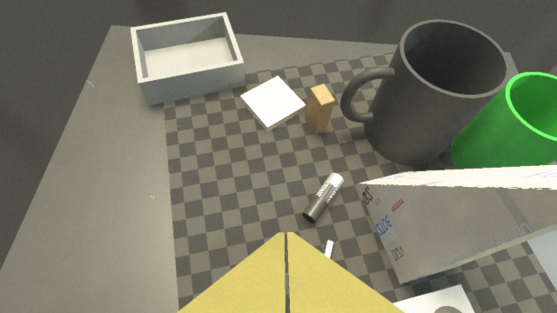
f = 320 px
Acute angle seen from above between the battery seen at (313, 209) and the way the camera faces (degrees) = 32
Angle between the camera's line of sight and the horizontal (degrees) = 61
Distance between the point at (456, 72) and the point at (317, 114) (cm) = 13.6
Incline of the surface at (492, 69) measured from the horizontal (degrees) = 90
